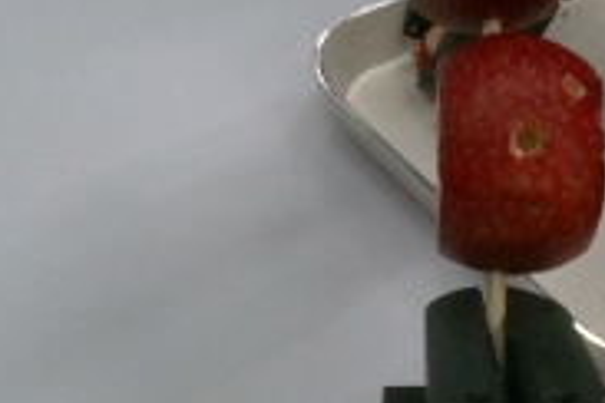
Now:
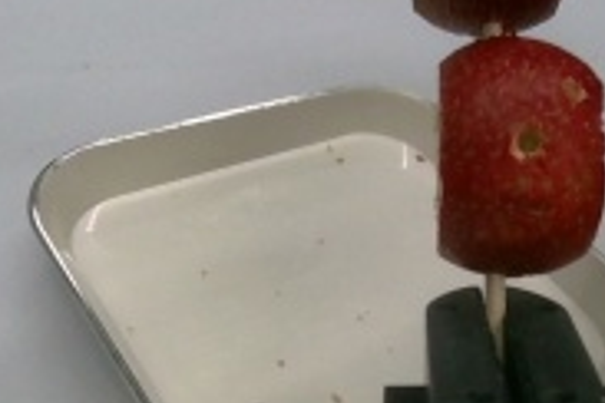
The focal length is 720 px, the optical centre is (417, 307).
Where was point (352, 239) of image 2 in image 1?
hidden
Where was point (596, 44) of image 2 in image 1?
out of view
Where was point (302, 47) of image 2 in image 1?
out of view
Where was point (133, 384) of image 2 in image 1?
hidden
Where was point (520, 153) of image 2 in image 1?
moved
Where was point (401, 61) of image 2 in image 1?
out of view
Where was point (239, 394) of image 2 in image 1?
hidden
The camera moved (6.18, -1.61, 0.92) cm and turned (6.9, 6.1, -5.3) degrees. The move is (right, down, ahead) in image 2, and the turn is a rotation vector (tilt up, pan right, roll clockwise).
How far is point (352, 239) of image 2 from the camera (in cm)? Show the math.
In image 1: hidden, so can't triangulate
Depth ≈ 24.3 cm
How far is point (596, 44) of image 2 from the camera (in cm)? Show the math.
In image 1: out of view, so can't triangulate
Depth ≈ 39.5 cm
